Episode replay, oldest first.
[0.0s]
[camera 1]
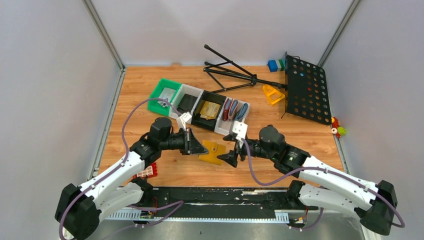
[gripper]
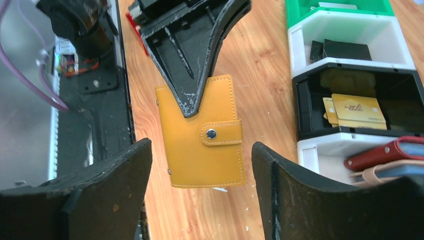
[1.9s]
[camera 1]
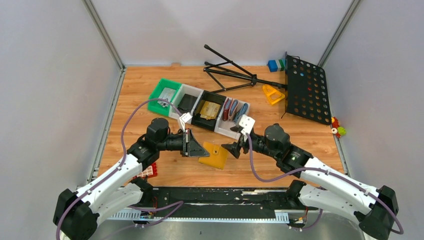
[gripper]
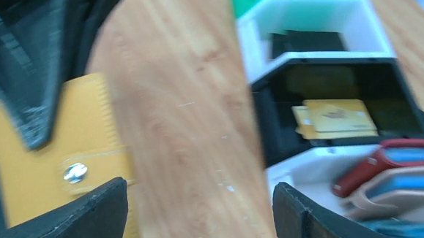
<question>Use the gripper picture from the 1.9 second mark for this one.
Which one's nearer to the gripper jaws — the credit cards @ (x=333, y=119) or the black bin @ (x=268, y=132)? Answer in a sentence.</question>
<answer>That would be the black bin.</answer>
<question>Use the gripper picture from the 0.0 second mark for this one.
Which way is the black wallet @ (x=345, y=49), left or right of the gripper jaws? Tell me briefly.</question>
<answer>Right, I think.</answer>
